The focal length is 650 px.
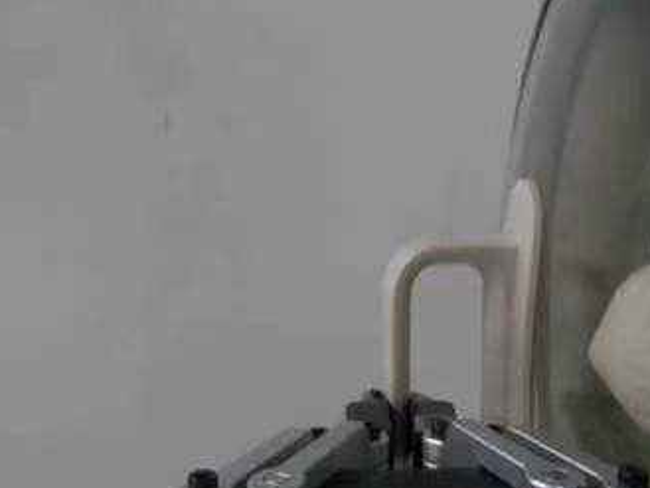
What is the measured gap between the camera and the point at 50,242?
1.692ft

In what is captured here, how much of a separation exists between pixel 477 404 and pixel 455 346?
48mm

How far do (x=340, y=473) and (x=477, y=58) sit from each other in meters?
0.392

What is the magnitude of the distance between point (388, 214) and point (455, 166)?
0.206ft

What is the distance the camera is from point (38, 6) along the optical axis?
51.1 centimetres

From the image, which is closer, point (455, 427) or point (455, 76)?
point (455, 427)

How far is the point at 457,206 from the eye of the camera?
493 millimetres

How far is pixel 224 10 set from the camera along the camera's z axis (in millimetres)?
502

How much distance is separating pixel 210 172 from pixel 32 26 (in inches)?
6.93

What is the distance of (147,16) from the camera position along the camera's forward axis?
50.6 cm

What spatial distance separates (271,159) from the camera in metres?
0.503

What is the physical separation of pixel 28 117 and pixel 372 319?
30.7 centimetres

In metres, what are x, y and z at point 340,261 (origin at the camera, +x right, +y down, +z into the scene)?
(0.013, 0.014, 0.502)

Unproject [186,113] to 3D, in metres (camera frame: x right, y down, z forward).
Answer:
(-0.105, -0.099, 0.506)

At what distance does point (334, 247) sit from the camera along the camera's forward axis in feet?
1.646

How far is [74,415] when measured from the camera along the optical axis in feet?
1.703

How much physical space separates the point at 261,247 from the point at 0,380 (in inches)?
9.10

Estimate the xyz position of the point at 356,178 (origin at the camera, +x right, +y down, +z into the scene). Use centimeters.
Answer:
(2.5, -5.0, 49.9)

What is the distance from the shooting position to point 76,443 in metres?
0.520

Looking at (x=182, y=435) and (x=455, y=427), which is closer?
(x=455, y=427)
